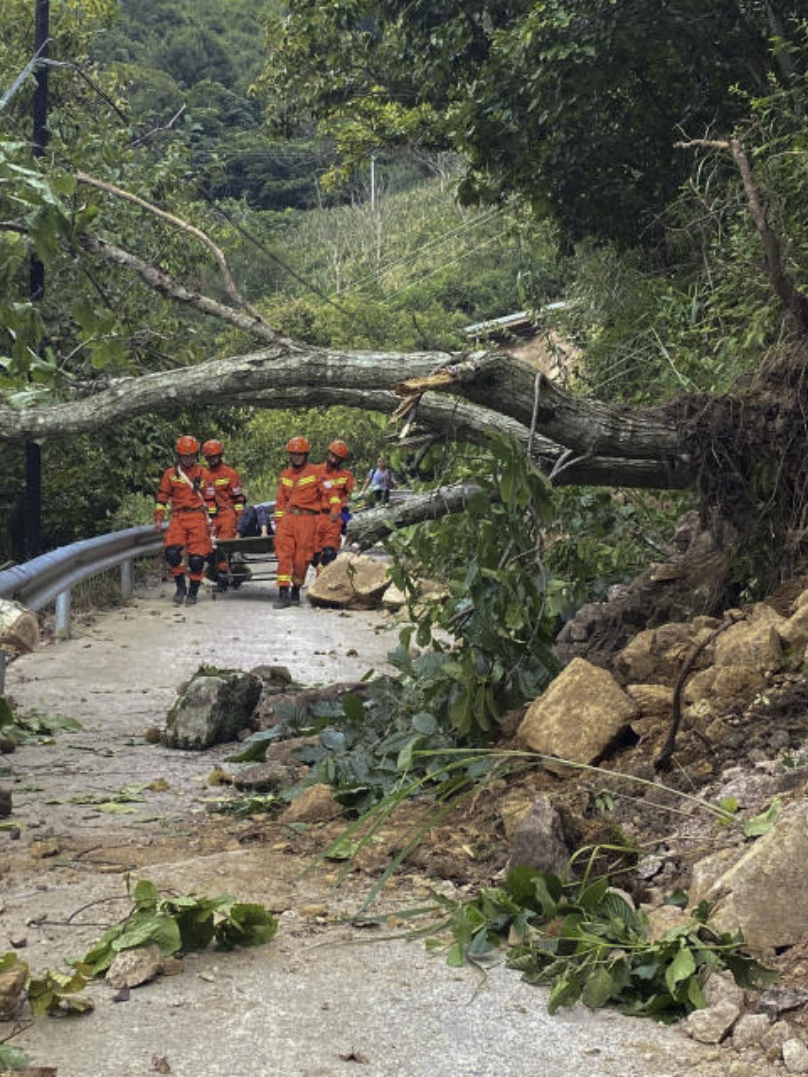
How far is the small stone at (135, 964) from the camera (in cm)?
322.7
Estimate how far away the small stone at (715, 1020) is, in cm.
288.7
